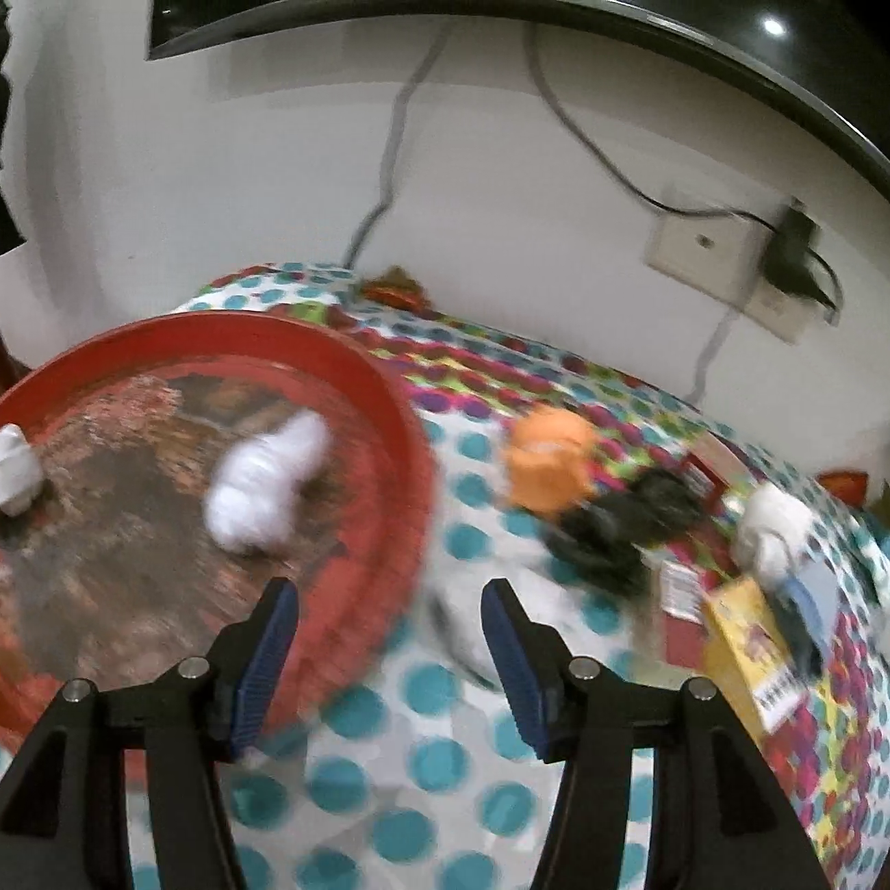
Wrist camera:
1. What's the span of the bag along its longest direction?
7.9 cm
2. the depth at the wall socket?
23.2 cm
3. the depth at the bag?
19.0 cm
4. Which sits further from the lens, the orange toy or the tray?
the tray
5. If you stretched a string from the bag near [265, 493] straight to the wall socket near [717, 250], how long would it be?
38.8 cm
